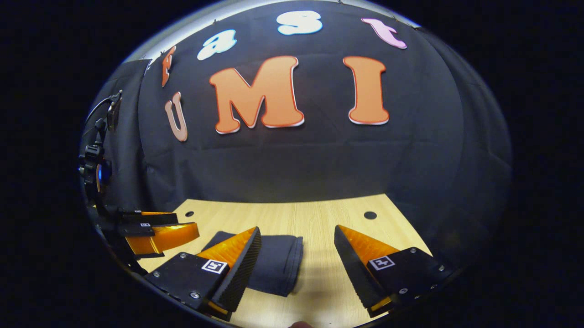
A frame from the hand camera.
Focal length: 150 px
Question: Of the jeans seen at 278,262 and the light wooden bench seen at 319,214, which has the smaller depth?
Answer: the jeans

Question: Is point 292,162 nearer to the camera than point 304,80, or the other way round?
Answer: point 304,80

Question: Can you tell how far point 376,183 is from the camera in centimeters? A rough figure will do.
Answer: approx. 56 cm

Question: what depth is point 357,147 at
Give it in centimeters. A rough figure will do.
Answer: approx. 50 cm

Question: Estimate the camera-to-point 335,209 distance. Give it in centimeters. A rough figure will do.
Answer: approx. 54 cm

